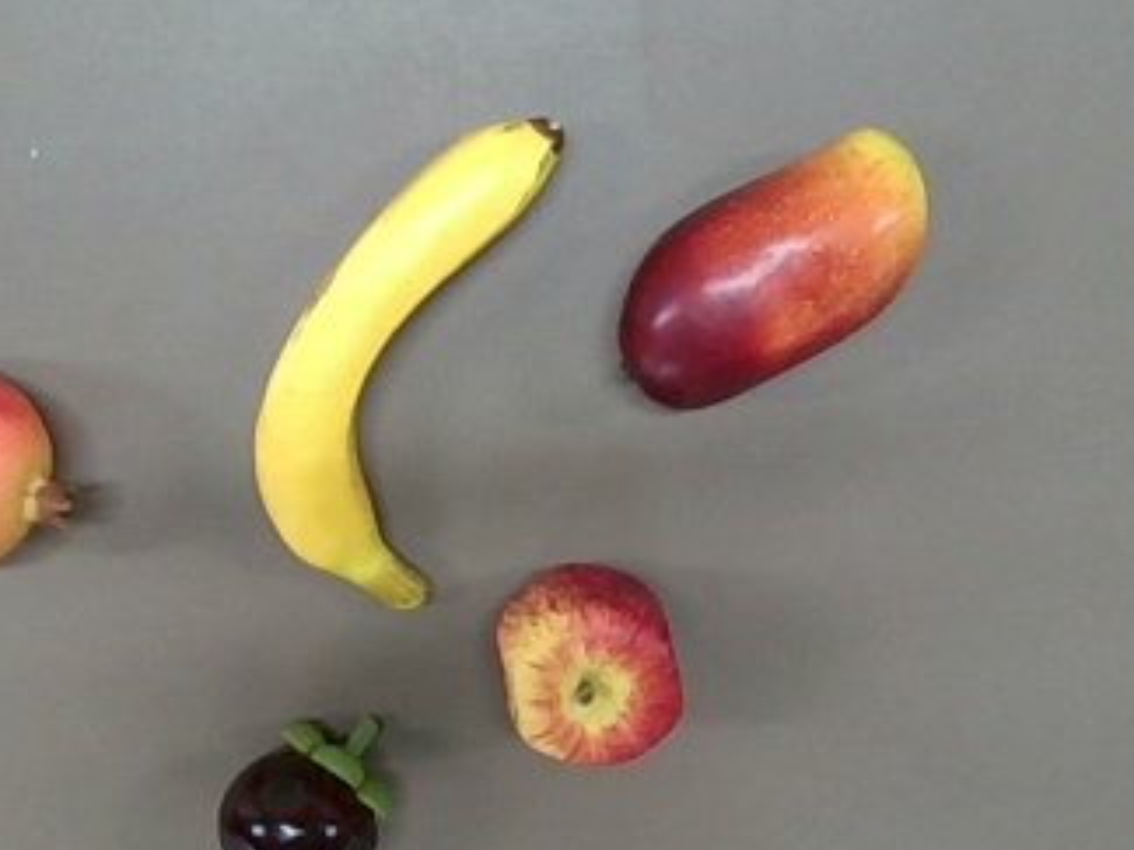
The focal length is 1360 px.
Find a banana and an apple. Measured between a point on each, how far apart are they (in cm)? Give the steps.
Banana: pixel (369, 348), depth ≈ 48.1 cm
Apple: pixel (589, 666), depth ≈ 47.8 cm
Difference in the image plane ≈ 13.7 cm
Depth difference = 48.1 - 47.8 = 0.3 cm
Distance = sqrt(difference in the image plane^2 + depth difference^2) = sqrt(13.7^2 + 0.3^2) = 13.7 cm
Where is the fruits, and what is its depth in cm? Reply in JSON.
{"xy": [299, 827], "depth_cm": 50.9}
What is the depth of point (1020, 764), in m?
0.552
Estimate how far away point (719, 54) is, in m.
0.488
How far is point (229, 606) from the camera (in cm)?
54.2
